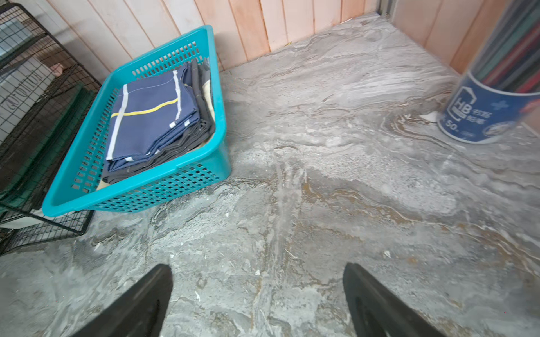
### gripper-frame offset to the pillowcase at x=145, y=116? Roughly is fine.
It's 0.20 m left, 0.02 m up and 0.25 m forward.

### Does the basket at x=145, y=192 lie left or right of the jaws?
Pretty sure it's left.

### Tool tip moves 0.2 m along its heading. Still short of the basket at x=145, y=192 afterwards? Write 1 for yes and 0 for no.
0

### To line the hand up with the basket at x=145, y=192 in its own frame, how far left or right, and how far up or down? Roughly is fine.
The alignment correction needed for the basket at x=145, y=192 in gripper coordinates is 0.16 m left and 0.06 m down.

